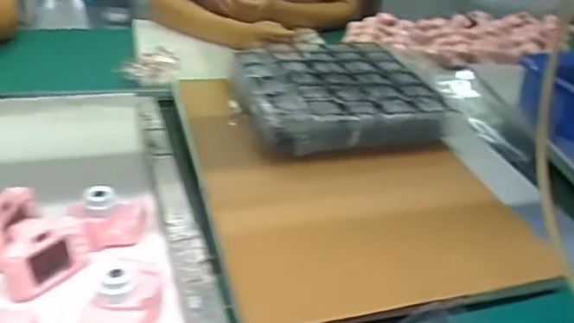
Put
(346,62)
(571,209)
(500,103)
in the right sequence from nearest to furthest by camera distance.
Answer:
1. (571,209)
2. (346,62)
3. (500,103)

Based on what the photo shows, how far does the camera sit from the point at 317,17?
1.268m

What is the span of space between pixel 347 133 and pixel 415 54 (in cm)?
30.1

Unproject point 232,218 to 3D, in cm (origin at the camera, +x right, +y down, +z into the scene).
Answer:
(-5.7, 6.0, 58.7)

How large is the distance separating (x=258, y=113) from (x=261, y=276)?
0.242 m

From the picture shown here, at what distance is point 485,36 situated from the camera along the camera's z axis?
1.202 meters

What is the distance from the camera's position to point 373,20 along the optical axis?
46.75 inches

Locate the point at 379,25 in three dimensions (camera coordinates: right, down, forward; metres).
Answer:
(0.193, -0.285, 1.175)

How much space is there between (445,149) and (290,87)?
22.6cm

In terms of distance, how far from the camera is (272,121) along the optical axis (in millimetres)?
702

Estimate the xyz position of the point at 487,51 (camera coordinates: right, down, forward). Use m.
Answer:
(0.390, -0.215, 1.092)

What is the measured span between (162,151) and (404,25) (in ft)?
2.173

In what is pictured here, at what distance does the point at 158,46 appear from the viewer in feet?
3.324

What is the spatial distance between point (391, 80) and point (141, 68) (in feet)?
1.383

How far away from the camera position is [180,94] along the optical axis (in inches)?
32.77

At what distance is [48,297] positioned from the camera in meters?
0.509

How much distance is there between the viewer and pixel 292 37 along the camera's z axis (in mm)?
1047

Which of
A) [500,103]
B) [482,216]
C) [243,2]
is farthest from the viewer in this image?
[243,2]

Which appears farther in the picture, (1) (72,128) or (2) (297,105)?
(1) (72,128)

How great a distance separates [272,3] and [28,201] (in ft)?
2.781

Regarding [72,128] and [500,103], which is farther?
[500,103]

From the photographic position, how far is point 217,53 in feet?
3.341

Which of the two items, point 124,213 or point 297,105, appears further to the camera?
point 297,105
